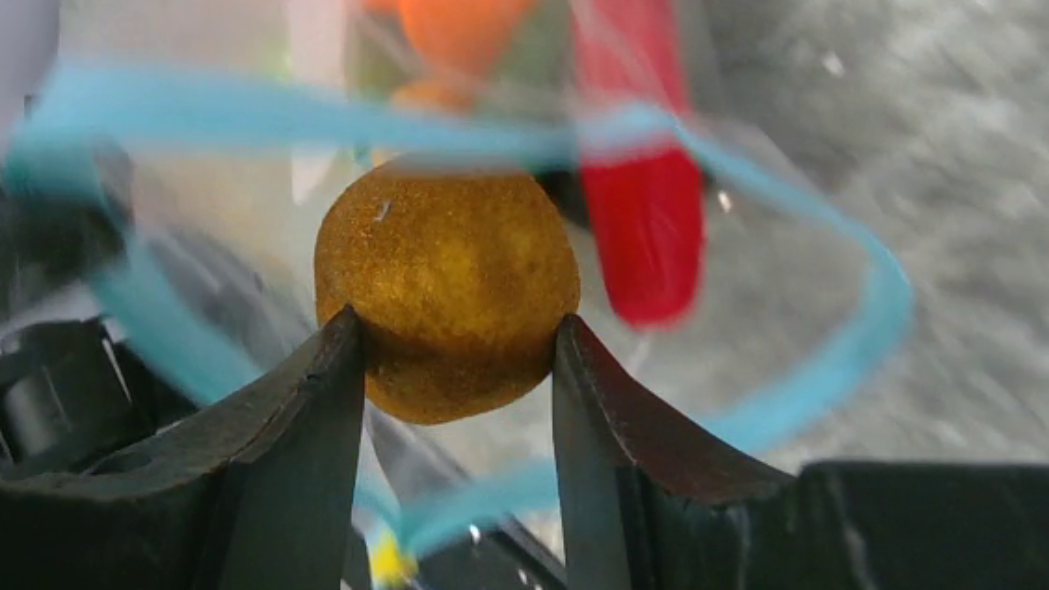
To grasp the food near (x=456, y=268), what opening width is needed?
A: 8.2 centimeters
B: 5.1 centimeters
B
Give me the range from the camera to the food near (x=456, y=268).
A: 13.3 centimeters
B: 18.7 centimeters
A
